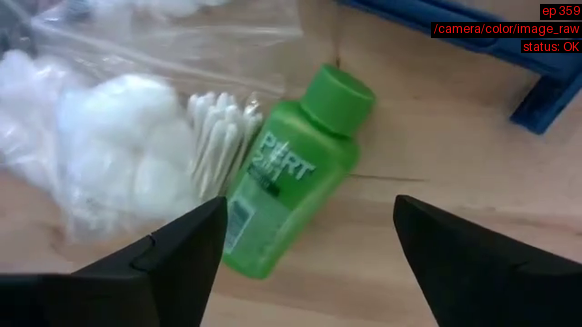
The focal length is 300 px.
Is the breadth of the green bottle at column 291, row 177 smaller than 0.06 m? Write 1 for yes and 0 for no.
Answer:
1
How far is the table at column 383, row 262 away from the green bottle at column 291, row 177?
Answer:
0.069 m.
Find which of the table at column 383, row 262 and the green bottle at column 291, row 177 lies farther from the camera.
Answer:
The table.
